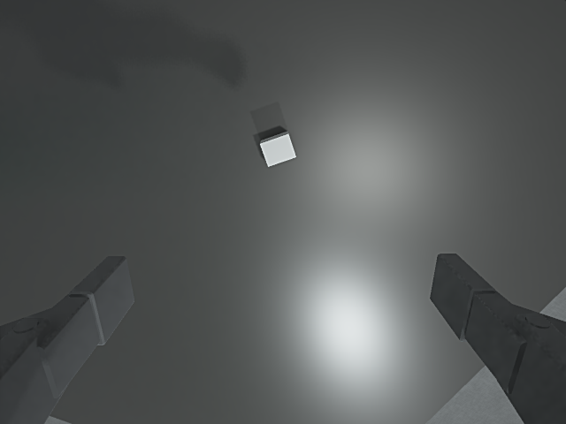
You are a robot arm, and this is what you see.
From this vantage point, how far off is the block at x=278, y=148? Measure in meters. 0.36 m
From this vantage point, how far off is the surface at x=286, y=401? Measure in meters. 0.52 m
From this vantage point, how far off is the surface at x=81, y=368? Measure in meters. 0.49 m
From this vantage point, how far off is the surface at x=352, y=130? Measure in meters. 0.38 m
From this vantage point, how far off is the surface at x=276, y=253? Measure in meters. 0.43 m
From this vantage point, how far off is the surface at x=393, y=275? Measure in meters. 0.45 m
